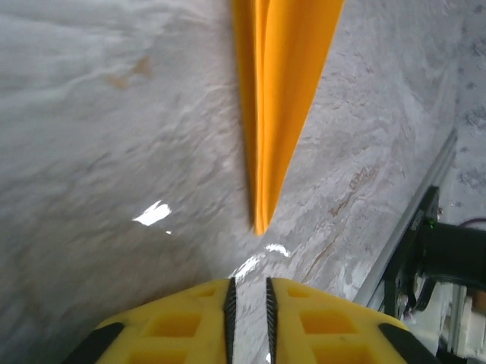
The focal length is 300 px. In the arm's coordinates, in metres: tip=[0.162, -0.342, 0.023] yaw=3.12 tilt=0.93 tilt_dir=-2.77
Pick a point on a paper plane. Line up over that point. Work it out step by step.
Paper plane: at (281, 76)
Going straight down, the gripper lands at: (222, 282)
Gap right in the image ≈ 0.025 m
Gap up in the image ≈ 0.070 m
Image right, in the arm's axes = (cos(yaw), sin(yaw)) = (cos(3.12), sin(3.12)) = (-1.000, 0.022)
Image up, in the arm's axes = (-sin(yaw), cos(yaw)) = (-0.022, -1.000)
Move = gap right × image right + gap up × image up = 0.025 × (-1.000, 0.022) + 0.070 × (-0.022, -1.000) = (-0.027, -0.069) m
Goal = tip + move = (0.162, -0.342) + (-0.027, -0.069) = (0.135, -0.411) m
Distance to move = √((-0.027)² + (-0.069)²) = 0.074 m
Lined up before moving (within 0.02 m)? 0.074 ≥ 0.02, so no
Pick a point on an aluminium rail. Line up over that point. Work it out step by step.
Aluminium rail: at (393, 241)
Going straight down, the gripper lands at: (222, 282)
Gap right in the image ≈ 0.225 m
Gap up in the image ≈ -0.047 m (measured in the arm's xy plane; from this camera angle, the point appears above the landing spot)
Image right, in the arm's axes = (cos(yaw), sin(yaw)) = (cos(3.12), sin(3.12)) = (-1.000, 0.022)
Image up, in the arm's axes = (-sin(yaw), cos(yaw)) = (-0.022, -1.000)
Move = gap right × image right + gap up × image up = 0.225 × (-1.000, 0.022) + (-0.047) × (-0.022, -1.000) = (-0.224, 0.052) m
Goal = tip + move = (0.162, -0.342) + (-0.224, 0.052) = (-0.062, -0.290) m
Distance to move = √((-0.224)² + 0.052²) = 0.230 m
Lined up before moving (within 0.02 m)? 0.230 ≥ 0.02, so no
